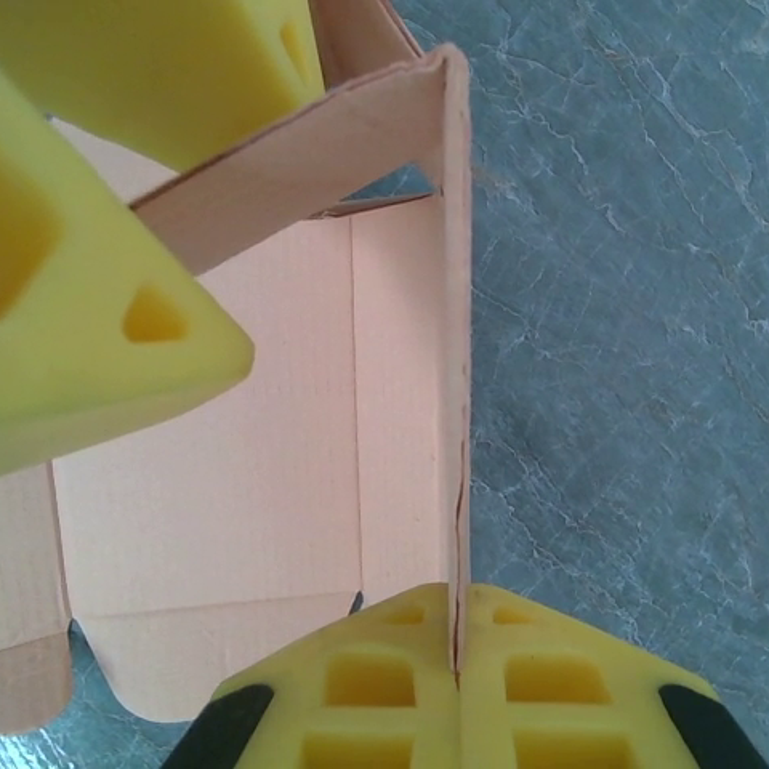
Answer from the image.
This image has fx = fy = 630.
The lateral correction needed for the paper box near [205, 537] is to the left.
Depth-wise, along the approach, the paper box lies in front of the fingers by 9.8 centimeters.
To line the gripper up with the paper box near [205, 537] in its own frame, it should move 8.7 centimeters left and 6.8 centimeters down.
